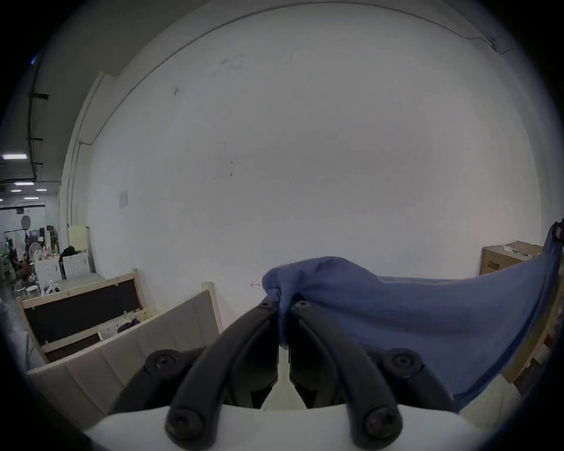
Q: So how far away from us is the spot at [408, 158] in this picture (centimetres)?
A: 54.8 cm.
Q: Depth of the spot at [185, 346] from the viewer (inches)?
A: Estimated at 21.0 in.
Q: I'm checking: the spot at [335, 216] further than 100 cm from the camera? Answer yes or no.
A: No
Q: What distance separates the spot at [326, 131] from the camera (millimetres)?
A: About 635 mm.
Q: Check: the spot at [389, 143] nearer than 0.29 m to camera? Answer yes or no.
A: No
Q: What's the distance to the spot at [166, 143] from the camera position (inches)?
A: It's 35.2 in away.
